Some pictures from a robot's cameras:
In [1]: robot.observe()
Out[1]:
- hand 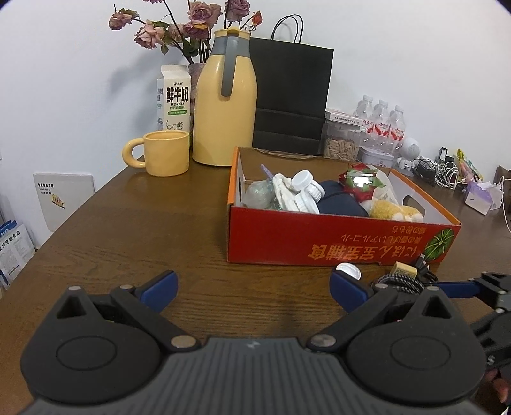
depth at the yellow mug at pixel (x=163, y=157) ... 17.0 inches
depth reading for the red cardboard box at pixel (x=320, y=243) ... 9.7 inches
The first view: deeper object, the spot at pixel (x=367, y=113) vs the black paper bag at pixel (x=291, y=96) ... The spot at pixel (x=367, y=113)
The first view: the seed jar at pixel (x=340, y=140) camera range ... 24.3 inches
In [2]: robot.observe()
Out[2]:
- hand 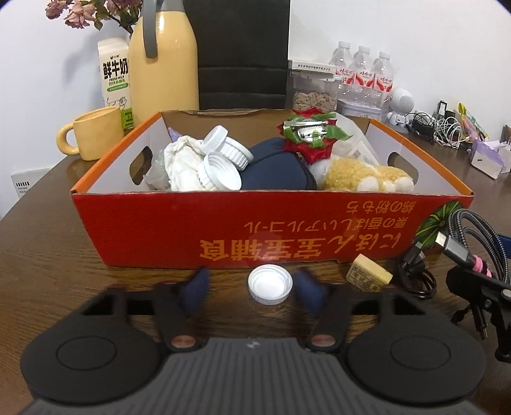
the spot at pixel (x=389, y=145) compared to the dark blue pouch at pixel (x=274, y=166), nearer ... The dark blue pouch at pixel (x=274, y=166)
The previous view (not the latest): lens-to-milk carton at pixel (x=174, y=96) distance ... 20.5 inches
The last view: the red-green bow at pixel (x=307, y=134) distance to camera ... 8.7 inches
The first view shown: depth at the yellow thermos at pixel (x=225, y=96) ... 17.2 inches
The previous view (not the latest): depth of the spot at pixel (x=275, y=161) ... 17.1 inches
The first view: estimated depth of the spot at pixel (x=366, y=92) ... 25.8 inches
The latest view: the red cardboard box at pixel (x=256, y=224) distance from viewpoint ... 5.8 inches
